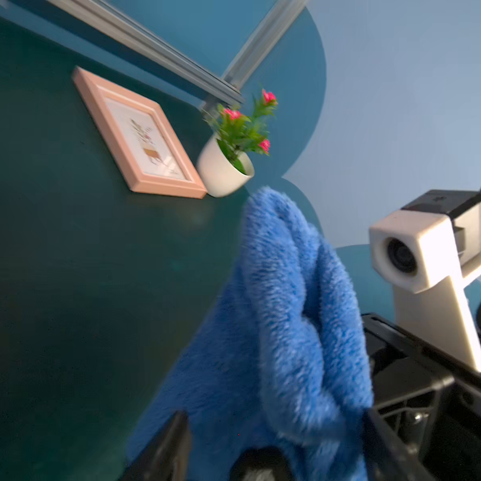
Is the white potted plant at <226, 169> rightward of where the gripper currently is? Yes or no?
no
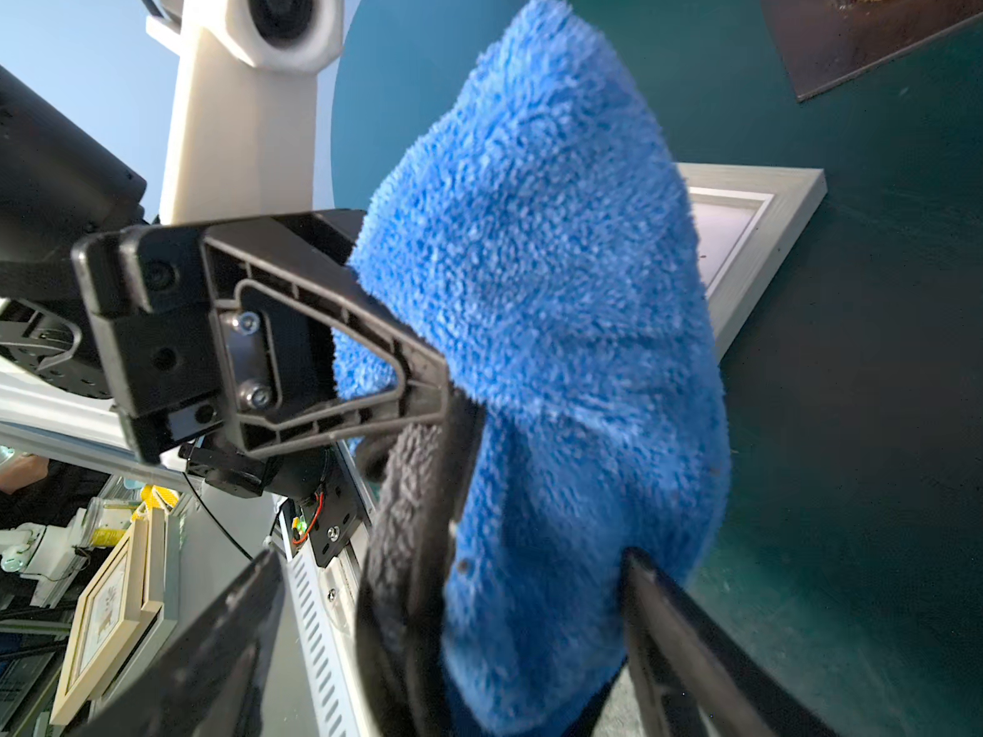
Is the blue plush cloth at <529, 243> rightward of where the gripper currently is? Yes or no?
yes
